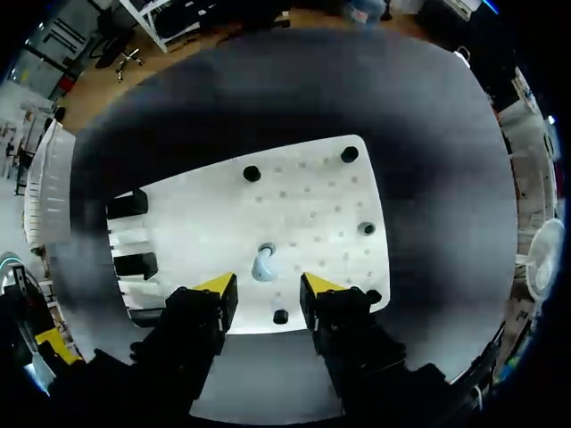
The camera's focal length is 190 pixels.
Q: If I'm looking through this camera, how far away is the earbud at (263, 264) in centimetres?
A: approximately 11.9 cm
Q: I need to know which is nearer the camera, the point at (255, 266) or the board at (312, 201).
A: the point at (255, 266)
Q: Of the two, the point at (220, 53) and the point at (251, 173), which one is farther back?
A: the point at (220, 53)
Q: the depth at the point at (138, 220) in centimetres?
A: approximately 16.2 cm
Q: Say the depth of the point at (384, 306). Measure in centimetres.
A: approximately 13.5 cm
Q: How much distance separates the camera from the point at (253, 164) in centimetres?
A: approximately 15.3 cm
